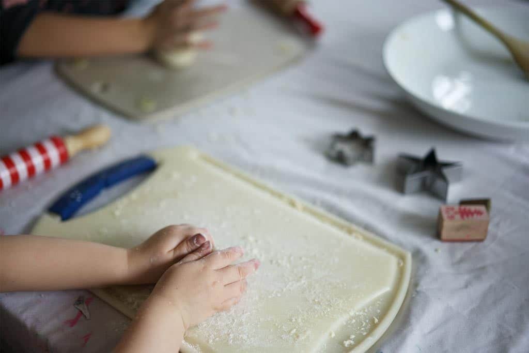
Q: Camera distance of the wooden stamp block at (463, 223)?
A) 78.2 cm
B) 40.1 cm
A: A
Q: Determine whether the metal cookie cutter at (426, 174) is positioned at a distance of less than 50 cm from the camera.
A) No
B) Yes
A: A
Q: From where this photo was taken, how far away is the beige cutting board at (198, 82)?
A) 101.0 cm
B) 45.9 cm
A: A
Q: is the ball of dough closer than 50 cm to the camera
A) Yes
B) No
A: B
Q: Where along the depth axis is the surface at (441, 21), counting from the camera?
A) 32.0 cm
B) 101.8 cm
C) 57.1 cm
D) 17.9 cm
A: B
Q: How far away does the surface at (388, 160) sit from the point where this was shot?
A) 42.2 cm
B) 89.3 cm
C) 19.9 cm
A: B
